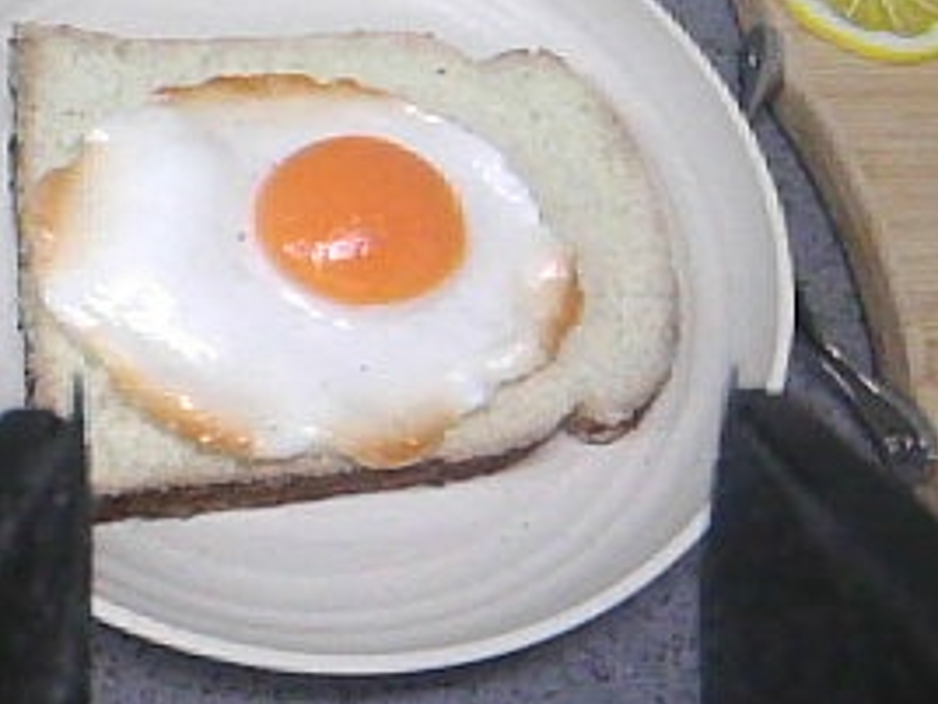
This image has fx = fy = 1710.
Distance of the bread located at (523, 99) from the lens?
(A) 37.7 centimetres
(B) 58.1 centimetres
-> A
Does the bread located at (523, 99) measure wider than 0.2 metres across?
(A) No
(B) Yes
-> A
